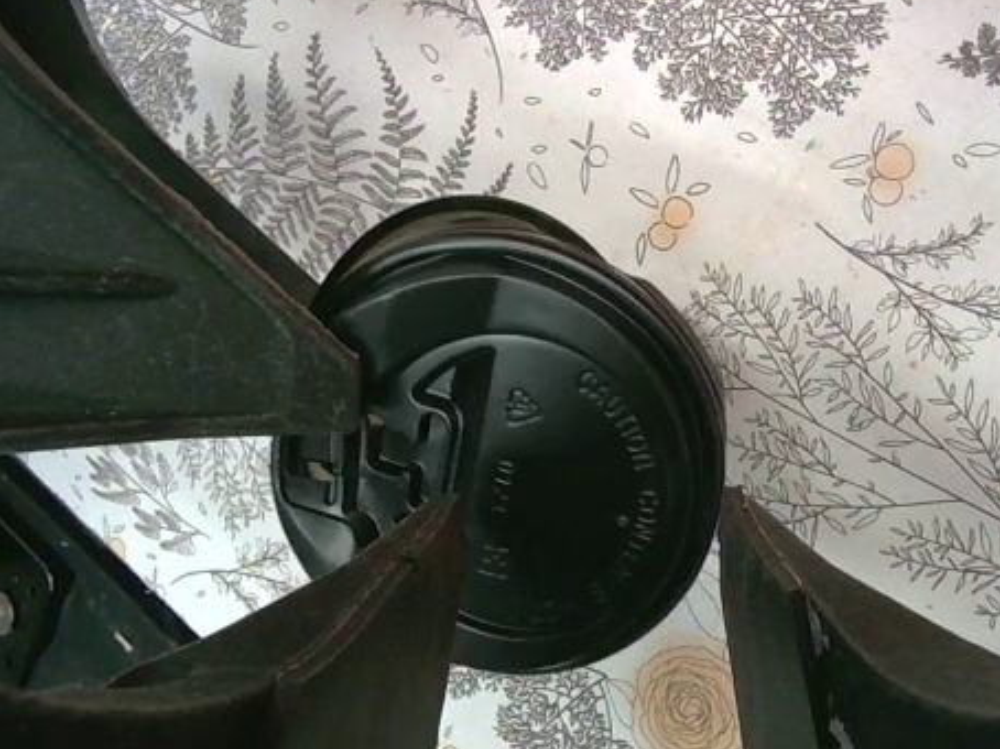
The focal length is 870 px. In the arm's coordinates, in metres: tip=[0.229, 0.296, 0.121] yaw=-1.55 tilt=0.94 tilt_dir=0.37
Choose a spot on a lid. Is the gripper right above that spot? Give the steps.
Lid: pixel (553, 463)
Spot straight below the gripper: (614, 510)
Error right in the image ≈ -0.010 m
Error up in the image ≈ 0.008 m
Image right, in the arm's axes = (cos(yaw), sin(yaw)) = (cos(-1.55), sin(-1.55)) = (0.021, -1.000)
Image up, in the arm's axes = (-sin(yaw), cos(yaw)) = (1.000, 0.021)
Move = error right · image right + error up · image up = -0.010 · (0.021, -1.000) + 0.008 · (1.000, 0.021) = (0.008, 0.010) m
New position = tip + move = (0.229, 0.296) + (0.008, 0.010) = (0.237, 0.306) m
Distance to move = √(0.008² + 0.010²) = 0.013 m
Lined up (within 0.02 m)? 0.013 < 0.02, so yes
